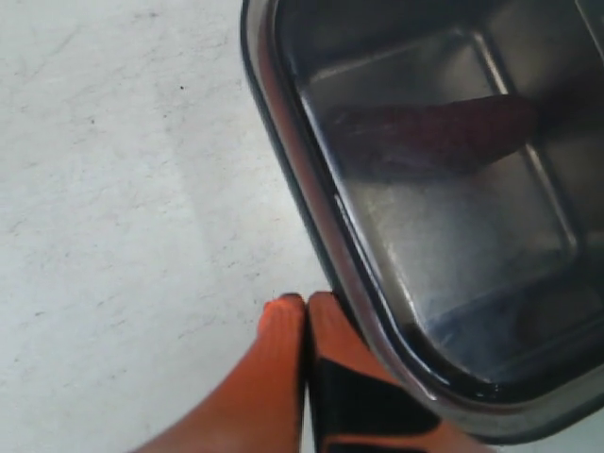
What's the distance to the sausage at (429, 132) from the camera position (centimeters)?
I'd say 18.4 cm.
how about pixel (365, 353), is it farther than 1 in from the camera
Yes
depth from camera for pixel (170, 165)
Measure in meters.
I'd say 0.189 m.
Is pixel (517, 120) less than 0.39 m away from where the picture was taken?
Yes
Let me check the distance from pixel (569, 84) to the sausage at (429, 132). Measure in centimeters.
It comes to 6.2 cm.
